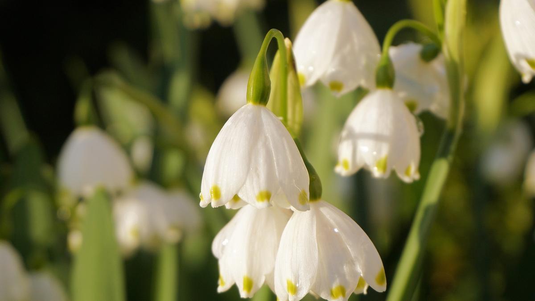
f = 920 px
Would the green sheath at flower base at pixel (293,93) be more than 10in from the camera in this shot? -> no
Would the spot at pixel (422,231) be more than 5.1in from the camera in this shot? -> yes
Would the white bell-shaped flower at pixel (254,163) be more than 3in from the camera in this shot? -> yes
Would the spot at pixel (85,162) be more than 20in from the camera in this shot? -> no
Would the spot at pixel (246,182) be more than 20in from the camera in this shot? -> no
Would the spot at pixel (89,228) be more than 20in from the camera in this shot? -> no
